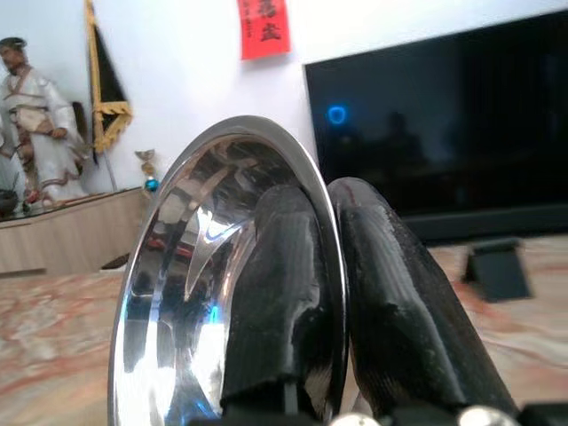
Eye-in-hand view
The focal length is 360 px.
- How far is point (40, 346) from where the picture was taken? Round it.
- From the viewpoint of this photo, point (40, 346) is 0.59 metres away.
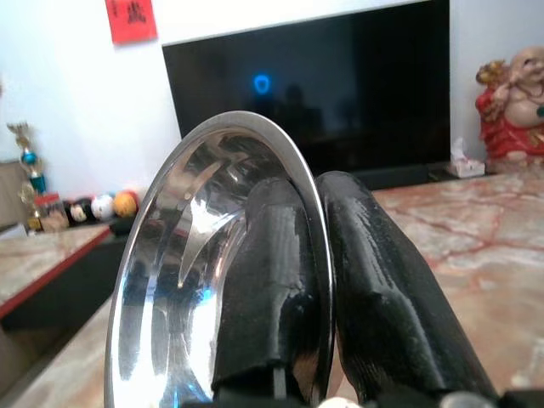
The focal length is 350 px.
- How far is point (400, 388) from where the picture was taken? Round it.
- From the viewpoint of this photo, point (400, 388) is 0.07 metres away.
